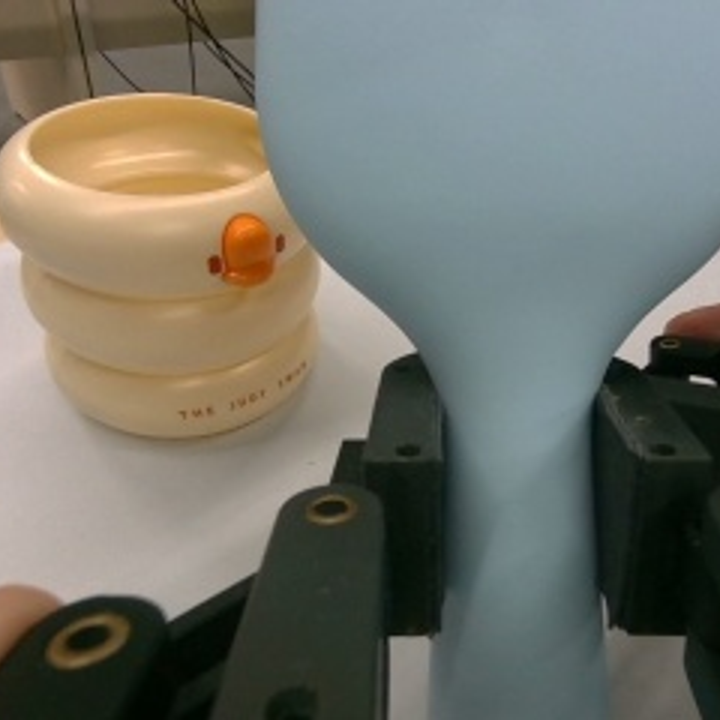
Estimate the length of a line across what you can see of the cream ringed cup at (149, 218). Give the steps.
Physical span ≈ 13.0 cm
Endpoints: (107, 97), (225, 431)
Span in pixels = √((225 - 107)² + (431 - 97)²) = 354 px
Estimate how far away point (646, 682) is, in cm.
20.6
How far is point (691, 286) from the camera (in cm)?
39.0
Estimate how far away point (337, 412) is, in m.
0.273
